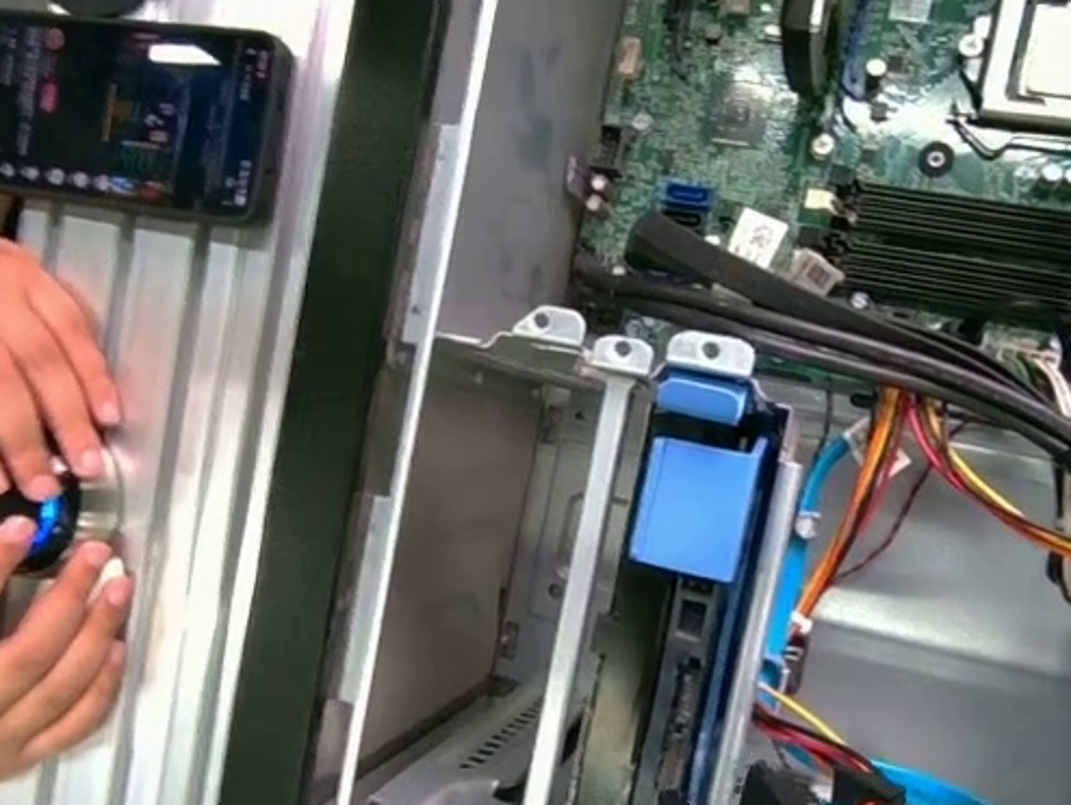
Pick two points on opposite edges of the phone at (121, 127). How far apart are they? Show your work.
Actual size ≈ 7.8 cm
Opposite edges: (113, 206), (133, 23)
Size in the image = √((133 − 113)² + (206 − 23)²) = 184 px
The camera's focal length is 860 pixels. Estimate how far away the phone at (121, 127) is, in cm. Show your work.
Distance from the camera = focal length × actual size ÷ size in the image = 860 × 7.8 ÷ 184 = 36.5 cm
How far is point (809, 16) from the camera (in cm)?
23.8
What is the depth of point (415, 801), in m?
0.209
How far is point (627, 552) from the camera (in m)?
0.181
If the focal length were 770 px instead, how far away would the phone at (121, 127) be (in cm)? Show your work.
Distance from the camera = focal length × actual size ÷ size in the image = 770 × 7.8 ÷ 184 = 32.6 cm
